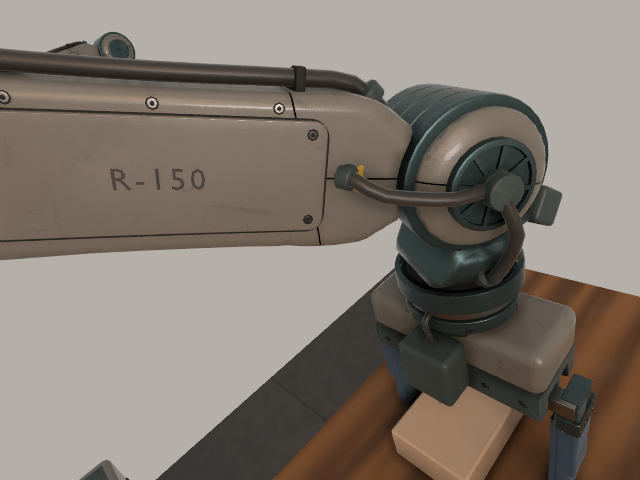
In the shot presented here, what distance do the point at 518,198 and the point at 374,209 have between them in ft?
0.19

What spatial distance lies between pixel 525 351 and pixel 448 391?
4.8 cm

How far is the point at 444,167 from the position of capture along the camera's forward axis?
157 millimetres

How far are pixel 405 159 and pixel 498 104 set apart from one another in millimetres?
43

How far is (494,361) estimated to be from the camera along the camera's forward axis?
208 mm

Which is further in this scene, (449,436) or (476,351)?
(449,436)

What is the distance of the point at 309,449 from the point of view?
32.3 cm

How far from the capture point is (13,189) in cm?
13.1

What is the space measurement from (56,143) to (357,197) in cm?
10.9

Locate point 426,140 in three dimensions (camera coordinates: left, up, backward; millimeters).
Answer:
(-43, 40, -158)

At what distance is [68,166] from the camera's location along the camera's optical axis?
0.13 m

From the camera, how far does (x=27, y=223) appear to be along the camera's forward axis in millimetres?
137

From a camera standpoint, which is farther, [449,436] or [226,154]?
[449,436]

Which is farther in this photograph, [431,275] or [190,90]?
[431,275]

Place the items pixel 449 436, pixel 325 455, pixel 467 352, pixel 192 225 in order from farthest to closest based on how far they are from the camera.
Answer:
pixel 325 455 > pixel 449 436 > pixel 467 352 > pixel 192 225

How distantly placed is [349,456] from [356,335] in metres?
1.20

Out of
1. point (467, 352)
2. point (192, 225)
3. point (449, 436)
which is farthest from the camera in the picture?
point (449, 436)

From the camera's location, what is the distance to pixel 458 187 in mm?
157

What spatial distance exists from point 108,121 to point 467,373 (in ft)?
0.72

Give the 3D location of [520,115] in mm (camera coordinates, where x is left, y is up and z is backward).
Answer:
(-81, 50, -158)

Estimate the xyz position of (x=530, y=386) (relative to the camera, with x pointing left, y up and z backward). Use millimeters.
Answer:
(-107, -74, -199)

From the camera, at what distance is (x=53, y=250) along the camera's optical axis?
14.4 centimetres

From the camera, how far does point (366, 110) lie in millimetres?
149
